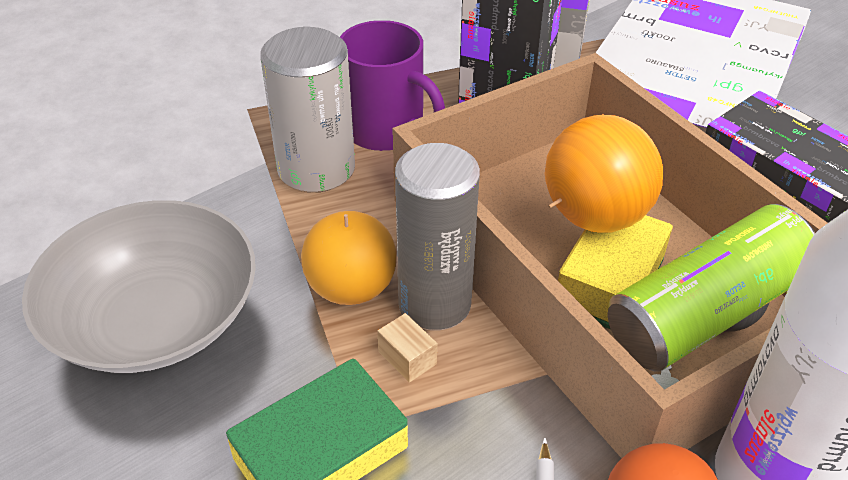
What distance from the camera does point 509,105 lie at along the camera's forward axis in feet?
2.336

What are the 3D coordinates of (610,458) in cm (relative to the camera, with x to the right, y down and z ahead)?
(11.8, 13.8, 55.4)

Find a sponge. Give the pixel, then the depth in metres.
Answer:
(322, 430), 0.531 metres

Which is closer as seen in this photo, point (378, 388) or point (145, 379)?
point (378, 388)

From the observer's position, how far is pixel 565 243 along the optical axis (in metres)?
0.685

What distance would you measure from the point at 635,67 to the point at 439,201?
1.226ft

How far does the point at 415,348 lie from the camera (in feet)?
1.918

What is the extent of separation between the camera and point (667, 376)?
0.591 metres

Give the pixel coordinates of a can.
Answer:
(309, 107)

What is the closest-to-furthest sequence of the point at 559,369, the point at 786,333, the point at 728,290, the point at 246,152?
the point at 786,333 < the point at 728,290 < the point at 559,369 < the point at 246,152

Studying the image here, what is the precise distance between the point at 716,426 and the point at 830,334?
0.168 metres

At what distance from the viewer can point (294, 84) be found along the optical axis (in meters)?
0.649

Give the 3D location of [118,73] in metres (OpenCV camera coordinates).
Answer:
(-0.732, -0.399, 2.099)

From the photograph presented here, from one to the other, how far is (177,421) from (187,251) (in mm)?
143

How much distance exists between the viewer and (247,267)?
2.036 ft

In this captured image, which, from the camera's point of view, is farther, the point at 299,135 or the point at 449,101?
the point at 449,101

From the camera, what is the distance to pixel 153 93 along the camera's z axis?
2042 mm

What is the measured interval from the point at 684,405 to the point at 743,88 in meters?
0.403

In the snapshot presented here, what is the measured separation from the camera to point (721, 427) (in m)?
0.568
